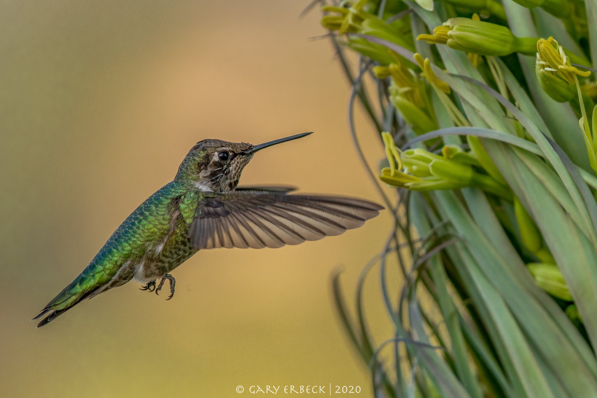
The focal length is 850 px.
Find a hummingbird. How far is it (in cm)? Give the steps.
Pixel: (207, 223)
Opposite edges: (33, 318), (379, 206)
Span in pixels = √((379 − 33)² + (318 − 206)²) = 364 px
Physical span ≈ 10.4 cm
Distance from the camera = focal length × physical span / span in pixels = 850 × 10.4 / 364 = 24.3 cm
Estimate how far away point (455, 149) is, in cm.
20.4
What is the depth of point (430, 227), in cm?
22.3
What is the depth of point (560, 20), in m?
0.199
